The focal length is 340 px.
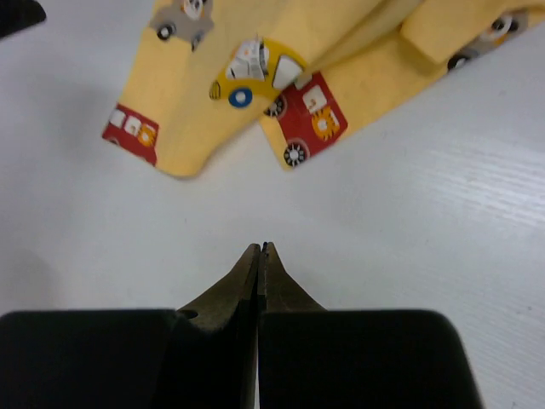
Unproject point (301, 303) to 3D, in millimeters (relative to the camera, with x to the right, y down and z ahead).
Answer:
(7, 23, 82)

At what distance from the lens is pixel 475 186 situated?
0.22 metres

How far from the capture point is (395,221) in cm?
23.3

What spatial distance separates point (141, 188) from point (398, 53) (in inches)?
9.81

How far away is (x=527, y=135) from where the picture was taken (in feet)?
0.69

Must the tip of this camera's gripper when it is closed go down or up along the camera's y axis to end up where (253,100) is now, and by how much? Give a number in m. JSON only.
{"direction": "up", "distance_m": 0.098}

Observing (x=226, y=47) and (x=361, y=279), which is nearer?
(x=361, y=279)

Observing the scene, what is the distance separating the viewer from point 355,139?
9.82 inches

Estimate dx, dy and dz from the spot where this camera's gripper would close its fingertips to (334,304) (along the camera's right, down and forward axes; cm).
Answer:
(4.9, 5.1, 9.4)

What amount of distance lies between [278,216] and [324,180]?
4.5cm

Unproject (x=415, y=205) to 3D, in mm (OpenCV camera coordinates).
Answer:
(97, -1, 229)

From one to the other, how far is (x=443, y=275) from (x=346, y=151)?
108 millimetres

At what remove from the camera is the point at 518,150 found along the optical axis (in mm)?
210

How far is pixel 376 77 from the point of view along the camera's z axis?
0.25 meters

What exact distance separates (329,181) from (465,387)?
229mm

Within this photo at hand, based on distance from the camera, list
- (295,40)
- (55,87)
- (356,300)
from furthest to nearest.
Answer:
(55,87) → (356,300) → (295,40)

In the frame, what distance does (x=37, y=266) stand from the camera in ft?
1.20

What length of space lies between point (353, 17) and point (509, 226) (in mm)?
163

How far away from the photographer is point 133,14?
0.35m

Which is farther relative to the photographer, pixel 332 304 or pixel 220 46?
pixel 220 46

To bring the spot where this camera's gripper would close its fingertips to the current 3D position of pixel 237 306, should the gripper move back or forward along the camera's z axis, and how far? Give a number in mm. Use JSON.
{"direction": "back", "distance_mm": 69}

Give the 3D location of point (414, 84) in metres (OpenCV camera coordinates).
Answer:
(0.099, -0.086, 0.236)

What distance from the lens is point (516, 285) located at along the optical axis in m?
0.20

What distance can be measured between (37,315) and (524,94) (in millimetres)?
268

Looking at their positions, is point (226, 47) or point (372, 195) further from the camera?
point (226, 47)

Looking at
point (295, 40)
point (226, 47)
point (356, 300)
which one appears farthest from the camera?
point (226, 47)

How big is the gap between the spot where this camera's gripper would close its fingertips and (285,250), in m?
0.11
